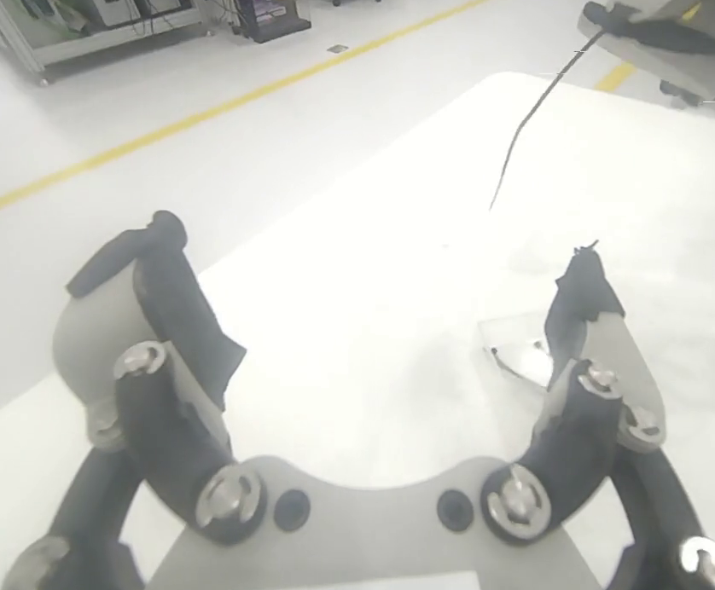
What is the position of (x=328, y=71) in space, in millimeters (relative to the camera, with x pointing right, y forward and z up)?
(-178, 2242, 1439)

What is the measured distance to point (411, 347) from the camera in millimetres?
344

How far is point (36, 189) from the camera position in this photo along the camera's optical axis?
1709 mm

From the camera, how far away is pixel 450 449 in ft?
0.958

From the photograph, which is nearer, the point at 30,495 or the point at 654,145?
the point at 30,495

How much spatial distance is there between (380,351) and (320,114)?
1.880 meters

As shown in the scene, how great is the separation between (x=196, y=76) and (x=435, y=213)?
99.94 inches

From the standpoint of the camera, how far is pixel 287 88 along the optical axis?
213.0 cm

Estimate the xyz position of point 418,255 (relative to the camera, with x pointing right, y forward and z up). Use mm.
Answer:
(68, 407, 47)

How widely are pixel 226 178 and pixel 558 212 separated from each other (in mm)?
1510

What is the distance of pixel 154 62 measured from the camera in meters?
2.479

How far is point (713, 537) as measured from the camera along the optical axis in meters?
0.244

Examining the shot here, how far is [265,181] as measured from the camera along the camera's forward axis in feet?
5.220

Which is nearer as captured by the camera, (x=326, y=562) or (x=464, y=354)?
(x=326, y=562)

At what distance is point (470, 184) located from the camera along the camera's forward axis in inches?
18.52

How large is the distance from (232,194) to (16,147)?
4.183 feet

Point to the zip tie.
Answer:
[540,101]

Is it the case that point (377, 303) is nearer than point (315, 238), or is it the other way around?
point (377, 303)
